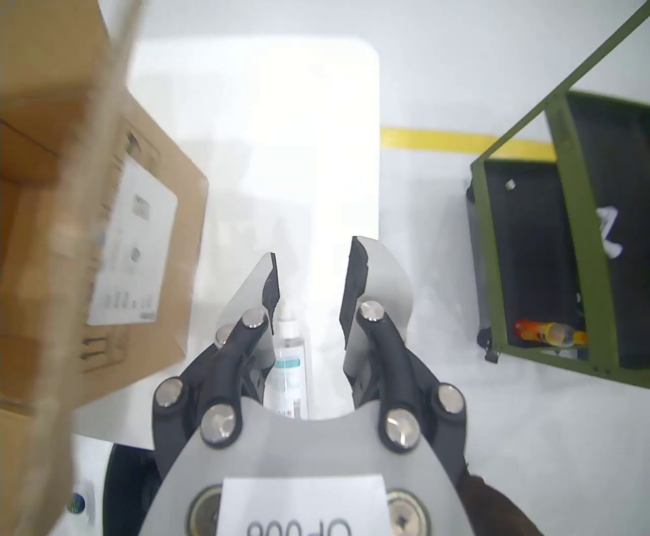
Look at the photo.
Pixel [286, 209] further away than the green cart at [563, 229]?
Answer: No.
The small white spray bottle at [287, 355] further away than pixel [501, 173]?
Answer: No.
Pixel [368, 213] further away than pixel [130, 268]?
Answer: Yes.
Pixel [453, 288] further away than pixel [100, 458]?
Answer: Yes.
what depth is pixel [490, 35] at
I need it in cm.
Answer: 110.8 cm.
